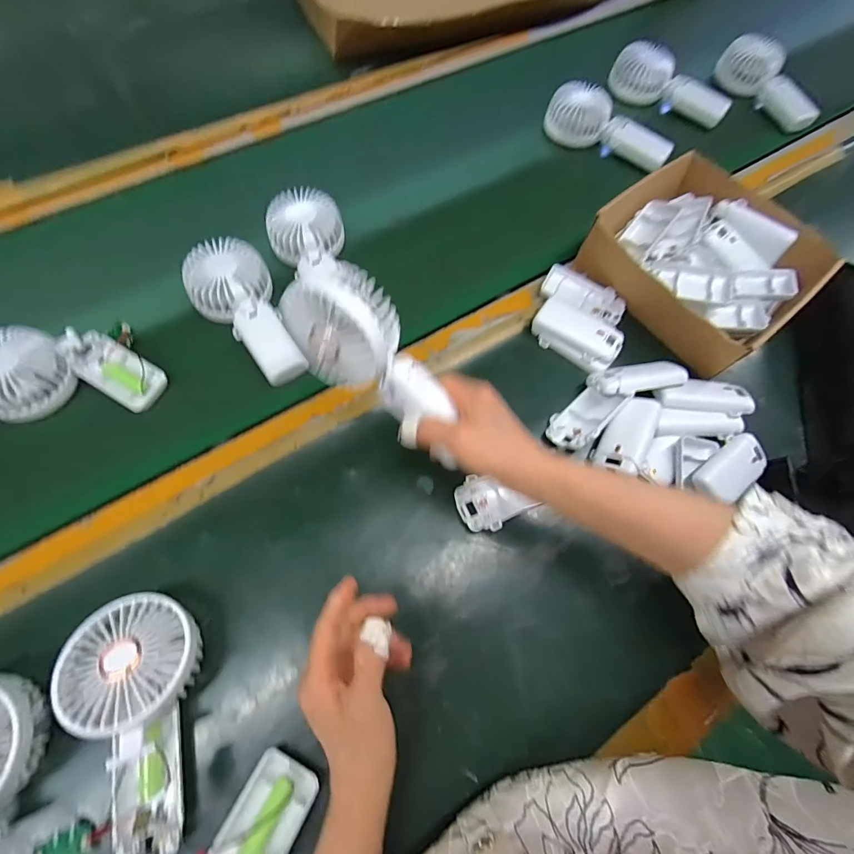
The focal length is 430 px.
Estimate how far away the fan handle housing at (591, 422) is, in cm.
42.5
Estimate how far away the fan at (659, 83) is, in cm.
66.5
